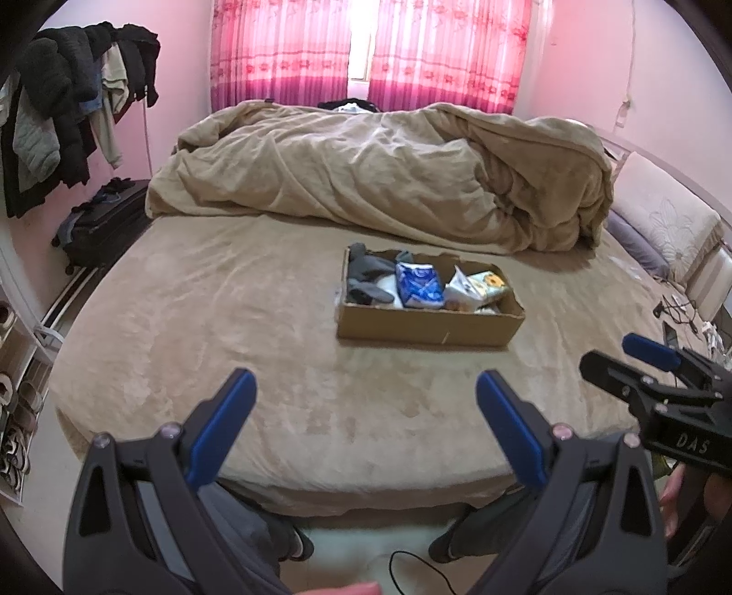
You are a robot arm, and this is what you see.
Point (252, 81) nearer to the lens than point (501, 217)?
(1) Yes
(2) No
2
Point (435, 381) — depth?
(1) 34 centimeters
(2) 73 centimeters
(3) 159 centimeters
(4) 16 centimeters
1
Checking: how far is point (436, 135) from my camera right now?
(1) 139 centimeters
(2) 64 centimeters
2
Taking 20 centimeters as the threshold, is point (505, 360) beyond it from the camera?
(1) Yes
(2) No
1
What depth would a depth sensor at the camera report for point (237, 121)?
(1) 62 centimeters
(2) 115 centimeters
(3) 214 centimeters
1
